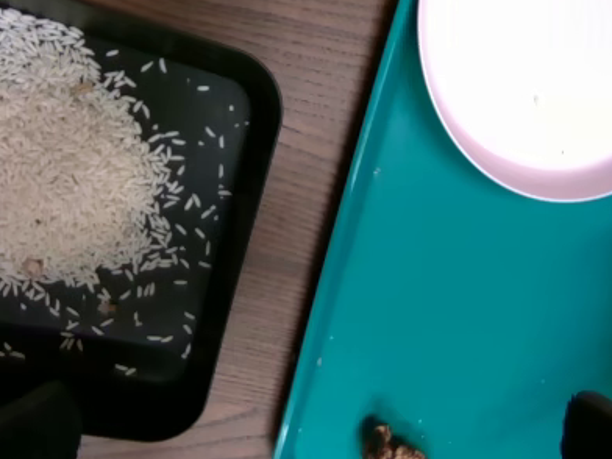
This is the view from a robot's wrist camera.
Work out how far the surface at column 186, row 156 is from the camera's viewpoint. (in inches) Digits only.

10.0

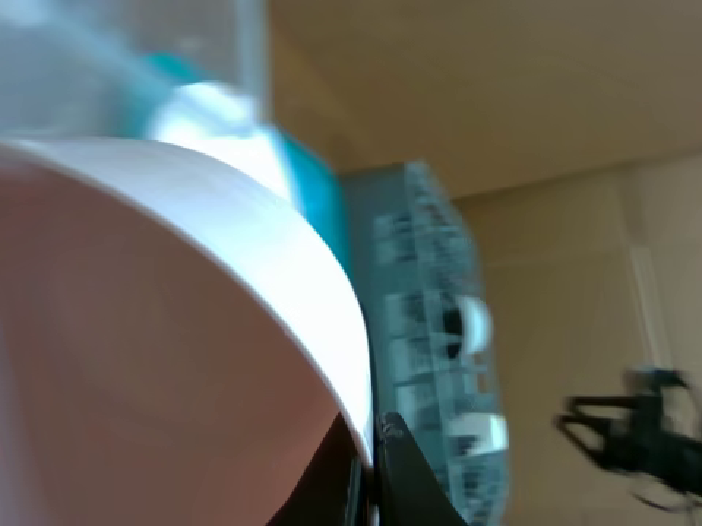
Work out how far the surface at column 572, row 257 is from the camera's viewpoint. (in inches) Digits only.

42.5

